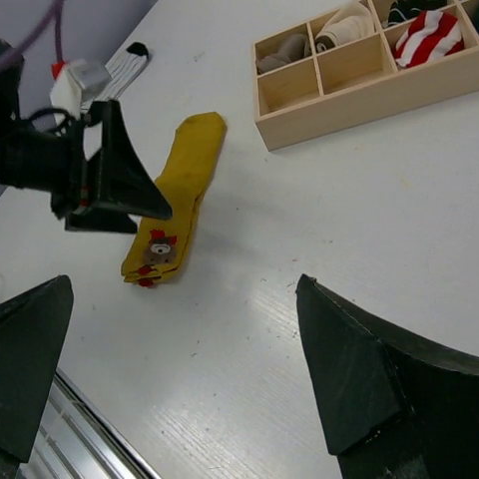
Is the wooden compartment tray at (309, 107) horizontally offset to the right of the gripper? Yes or no? Answer: yes
Toward which side of the photo does the sock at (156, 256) have to be moved to sit in line with the gripper? Answer: right
Relative to the photo, should the sock be pushed down or up so it arrives at the wooden compartment tray at (309, 107)? Answer: up
